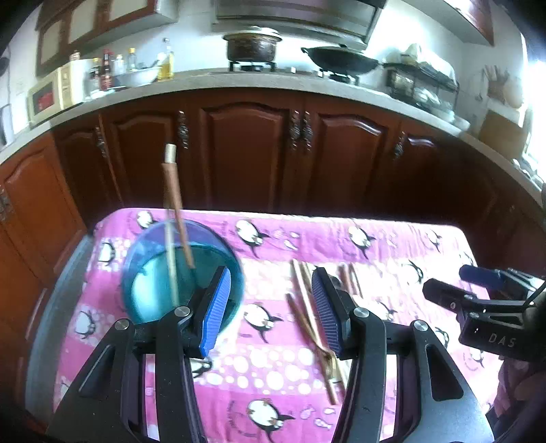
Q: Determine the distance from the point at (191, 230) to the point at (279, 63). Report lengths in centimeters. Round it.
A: The distance of the point at (191, 230) from the point at (279, 63) is about 115 centimeters.
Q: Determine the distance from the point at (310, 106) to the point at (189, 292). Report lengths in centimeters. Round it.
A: The distance of the point at (310, 106) from the point at (189, 292) is about 67 centimeters.
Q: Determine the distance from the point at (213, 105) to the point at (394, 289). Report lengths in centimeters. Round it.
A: The distance of the point at (213, 105) from the point at (394, 289) is about 72 centimeters.
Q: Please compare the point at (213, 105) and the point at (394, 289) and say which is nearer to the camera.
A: Between the point at (213, 105) and the point at (394, 289), the one that comes first in depth is the point at (394, 289).
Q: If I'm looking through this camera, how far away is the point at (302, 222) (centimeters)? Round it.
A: The range from the camera to the point at (302, 222) is 36 centimeters.
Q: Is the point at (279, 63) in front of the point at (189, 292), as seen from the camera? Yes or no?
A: no
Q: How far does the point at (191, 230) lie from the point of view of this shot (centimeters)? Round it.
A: The range from the camera to the point at (191, 230) is 21 centimeters.
